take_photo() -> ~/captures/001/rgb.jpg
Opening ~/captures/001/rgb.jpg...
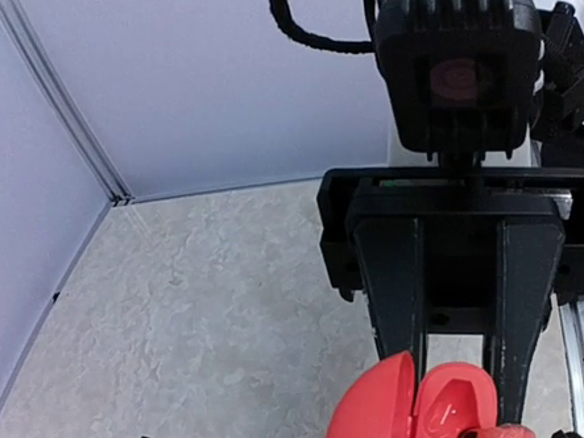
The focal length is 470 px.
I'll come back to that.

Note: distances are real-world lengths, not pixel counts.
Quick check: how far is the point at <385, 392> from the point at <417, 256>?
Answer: About 4.8 centimeters
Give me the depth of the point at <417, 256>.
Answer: About 13.2 centimeters
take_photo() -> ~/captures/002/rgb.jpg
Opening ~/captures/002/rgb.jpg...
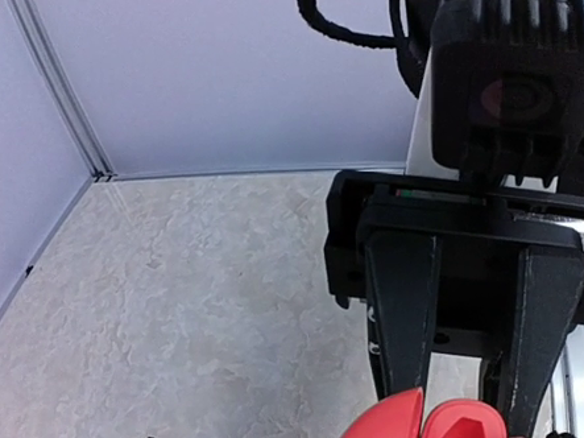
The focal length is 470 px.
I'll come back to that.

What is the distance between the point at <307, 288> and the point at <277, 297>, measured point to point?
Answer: About 3.5 centimeters
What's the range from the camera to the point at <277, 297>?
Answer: About 50.3 centimeters
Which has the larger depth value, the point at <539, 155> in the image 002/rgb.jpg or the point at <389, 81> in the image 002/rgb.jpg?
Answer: The point at <389, 81> in the image 002/rgb.jpg
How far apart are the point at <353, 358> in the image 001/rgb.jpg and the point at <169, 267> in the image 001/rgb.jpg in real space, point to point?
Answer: About 31.4 centimeters
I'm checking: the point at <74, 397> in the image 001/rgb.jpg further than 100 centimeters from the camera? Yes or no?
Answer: No
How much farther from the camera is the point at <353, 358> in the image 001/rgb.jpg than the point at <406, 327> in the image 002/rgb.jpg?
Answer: 32.4 centimeters
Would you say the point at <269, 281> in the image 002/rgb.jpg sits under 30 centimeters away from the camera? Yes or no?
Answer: No
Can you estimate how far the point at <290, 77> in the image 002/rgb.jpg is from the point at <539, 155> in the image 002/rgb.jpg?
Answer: About 58.9 centimeters
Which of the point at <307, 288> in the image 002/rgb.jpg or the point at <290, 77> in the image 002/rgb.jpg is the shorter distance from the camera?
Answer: The point at <307, 288> in the image 002/rgb.jpg
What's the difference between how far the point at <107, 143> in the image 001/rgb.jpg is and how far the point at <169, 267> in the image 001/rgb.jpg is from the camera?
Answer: About 17.7 centimeters
